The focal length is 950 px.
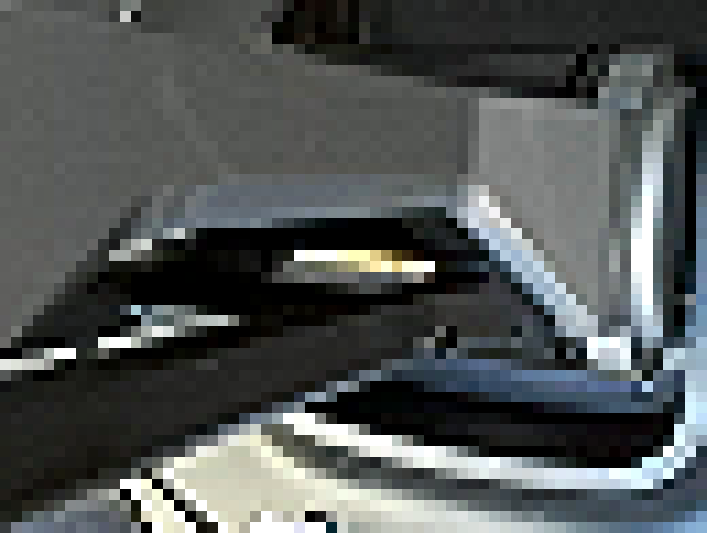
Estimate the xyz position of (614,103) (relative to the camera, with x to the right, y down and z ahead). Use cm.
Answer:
(8.8, -5.5, 30.9)

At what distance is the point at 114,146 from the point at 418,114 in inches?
3.65

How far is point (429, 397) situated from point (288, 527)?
0.09 m

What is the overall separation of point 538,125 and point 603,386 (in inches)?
7.83

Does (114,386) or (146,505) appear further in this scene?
(146,505)

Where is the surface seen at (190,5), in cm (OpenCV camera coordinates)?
(-8.3, -13.8, 51.8)

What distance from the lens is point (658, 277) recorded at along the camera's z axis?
321mm

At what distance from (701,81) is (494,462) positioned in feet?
0.59

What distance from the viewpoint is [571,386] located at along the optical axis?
43.8 cm

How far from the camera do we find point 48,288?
138mm

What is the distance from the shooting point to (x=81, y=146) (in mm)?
141

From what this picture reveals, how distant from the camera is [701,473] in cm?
37.7

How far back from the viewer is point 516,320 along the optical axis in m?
0.29

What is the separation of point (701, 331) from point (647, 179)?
0.254 ft

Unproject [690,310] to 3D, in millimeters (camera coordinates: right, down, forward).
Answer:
(131, 17, 354)

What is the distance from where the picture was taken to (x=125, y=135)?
5.81 inches

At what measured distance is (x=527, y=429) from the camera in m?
0.43

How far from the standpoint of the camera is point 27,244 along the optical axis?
5.31 inches

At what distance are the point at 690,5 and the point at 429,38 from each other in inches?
5.10
